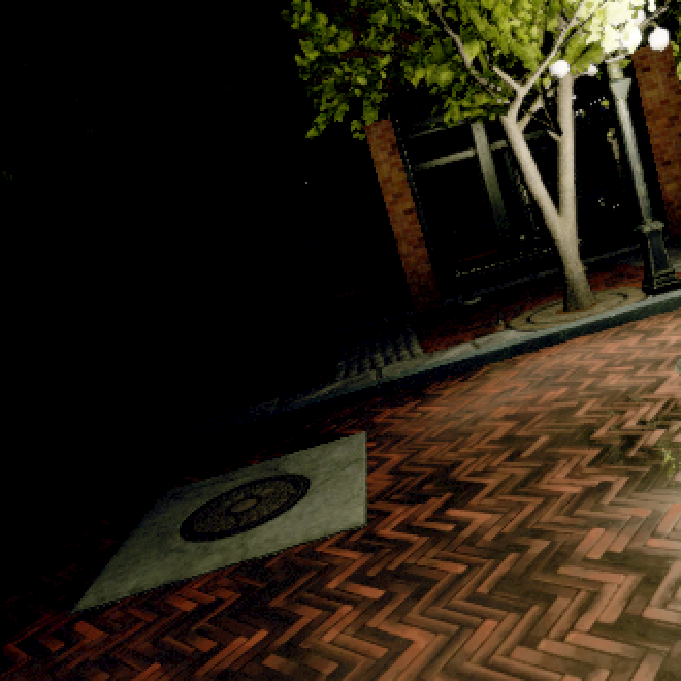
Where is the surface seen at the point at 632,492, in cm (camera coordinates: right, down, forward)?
(175, 90, 378)

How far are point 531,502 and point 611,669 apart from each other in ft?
5.08

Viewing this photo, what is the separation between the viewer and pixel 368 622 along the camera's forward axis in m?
3.44

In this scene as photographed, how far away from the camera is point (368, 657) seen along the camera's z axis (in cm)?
317

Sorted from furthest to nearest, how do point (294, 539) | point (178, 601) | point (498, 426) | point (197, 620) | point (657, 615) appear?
point (498, 426) → point (294, 539) → point (178, 601) → point (197, 620) → point (657, 615)

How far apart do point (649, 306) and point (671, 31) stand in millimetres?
6812

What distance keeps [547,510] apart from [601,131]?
1335cm

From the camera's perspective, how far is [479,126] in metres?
11.7

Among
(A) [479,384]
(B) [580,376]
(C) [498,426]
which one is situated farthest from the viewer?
(A) [479,384]

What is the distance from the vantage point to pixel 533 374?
6663 mm

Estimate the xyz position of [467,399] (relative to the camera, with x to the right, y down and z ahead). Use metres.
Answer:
(1.30, 0.59, 6.55)

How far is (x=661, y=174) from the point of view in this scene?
11.5 meters

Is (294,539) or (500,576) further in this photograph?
(294,539)

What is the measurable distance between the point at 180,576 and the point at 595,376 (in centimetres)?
390

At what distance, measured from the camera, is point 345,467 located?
5.74 meters

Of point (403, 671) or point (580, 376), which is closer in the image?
point (403, 671)

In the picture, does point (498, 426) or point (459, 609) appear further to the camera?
point (498, 426)

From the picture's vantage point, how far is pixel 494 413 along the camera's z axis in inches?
231

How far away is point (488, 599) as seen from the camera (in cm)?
327

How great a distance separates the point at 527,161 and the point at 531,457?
4.60 m

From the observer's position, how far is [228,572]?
454 cm

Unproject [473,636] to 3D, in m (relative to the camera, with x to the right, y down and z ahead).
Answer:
(0.63, 1.36, 3.04)

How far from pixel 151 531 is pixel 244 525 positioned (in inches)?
39.0
